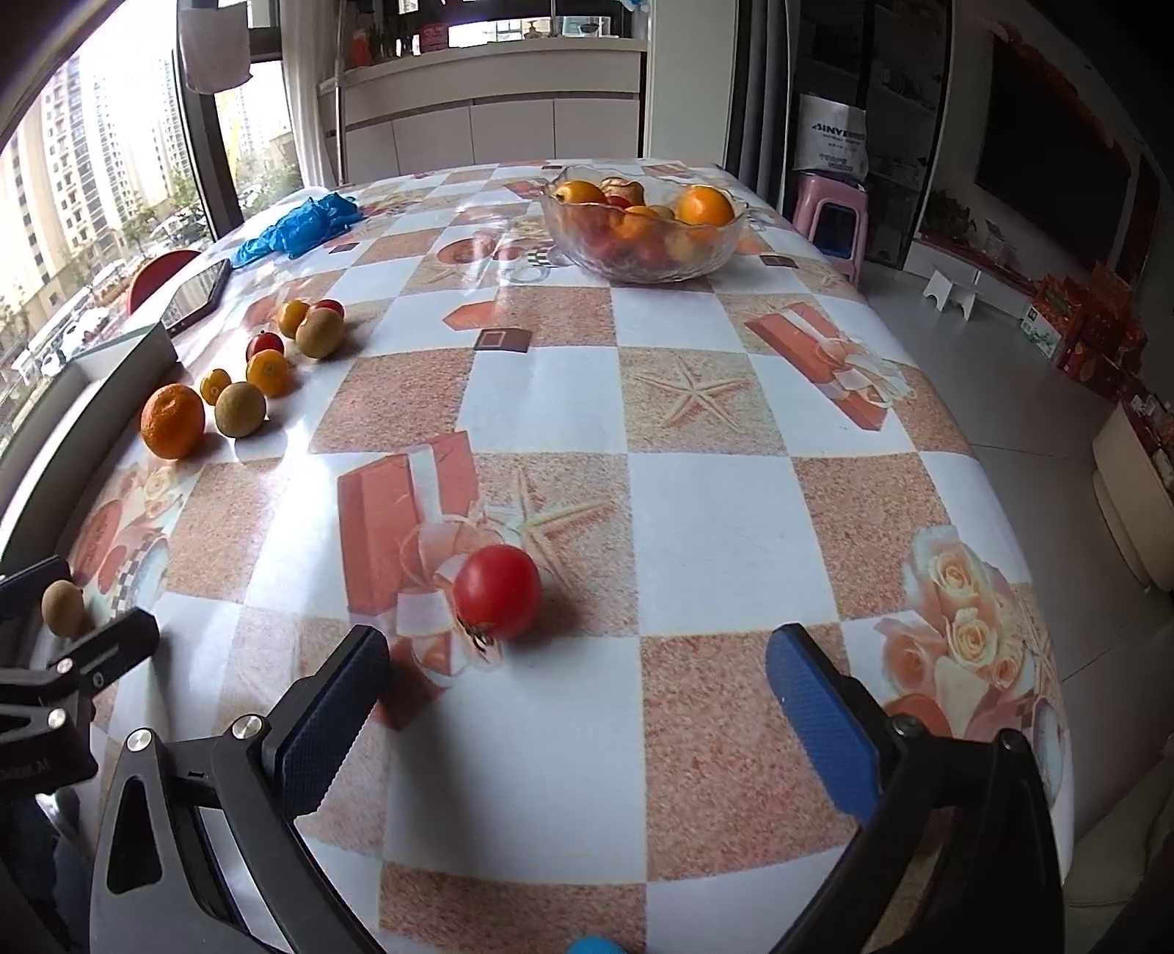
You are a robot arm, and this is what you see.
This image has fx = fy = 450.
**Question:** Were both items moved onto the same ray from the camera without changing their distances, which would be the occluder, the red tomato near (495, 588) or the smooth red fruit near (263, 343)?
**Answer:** the red tomato

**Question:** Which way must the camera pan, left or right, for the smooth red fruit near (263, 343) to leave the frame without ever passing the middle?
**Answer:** right

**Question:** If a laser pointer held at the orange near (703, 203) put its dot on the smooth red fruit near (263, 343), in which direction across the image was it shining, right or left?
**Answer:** left

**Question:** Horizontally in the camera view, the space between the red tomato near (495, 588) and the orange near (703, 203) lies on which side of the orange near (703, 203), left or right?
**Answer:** left

